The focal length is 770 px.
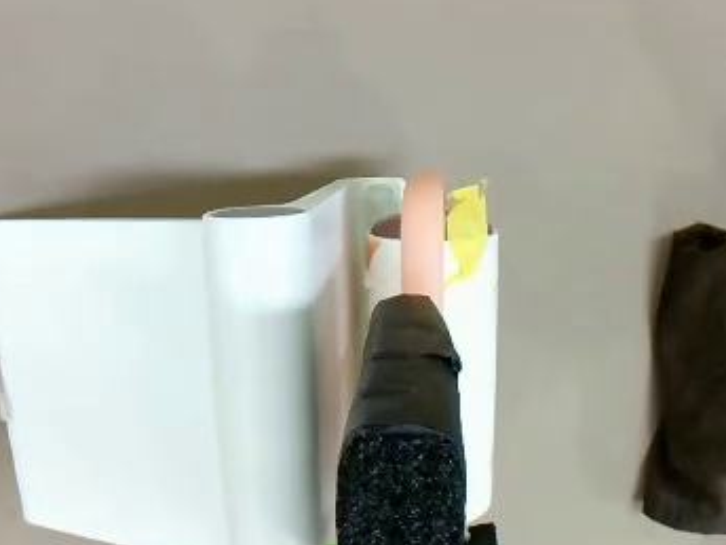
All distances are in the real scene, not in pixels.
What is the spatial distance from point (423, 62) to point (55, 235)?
0.15m

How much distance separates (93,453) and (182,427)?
0.123 ft

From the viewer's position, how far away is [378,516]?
11.1cm

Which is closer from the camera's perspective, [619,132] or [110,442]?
[110,442]

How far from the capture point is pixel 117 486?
0.22 m

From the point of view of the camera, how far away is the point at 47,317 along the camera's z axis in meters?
0.21

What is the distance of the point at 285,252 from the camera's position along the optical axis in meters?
0.17

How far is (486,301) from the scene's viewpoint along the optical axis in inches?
9.74

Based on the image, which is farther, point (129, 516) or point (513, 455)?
point (513, 455)

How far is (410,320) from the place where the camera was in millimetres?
170

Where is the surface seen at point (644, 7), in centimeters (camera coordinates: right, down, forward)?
(13.7, -13.0, 34.1)

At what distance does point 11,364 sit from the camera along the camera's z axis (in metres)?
0.22

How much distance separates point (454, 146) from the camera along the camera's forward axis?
300mm

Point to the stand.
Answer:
(146, 389)

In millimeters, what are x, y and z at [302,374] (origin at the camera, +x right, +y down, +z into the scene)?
(-14, 24, 181)

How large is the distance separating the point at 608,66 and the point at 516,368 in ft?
0.48

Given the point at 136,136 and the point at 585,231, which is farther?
the point at 585,231

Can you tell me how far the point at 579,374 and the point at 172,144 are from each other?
0.724ft
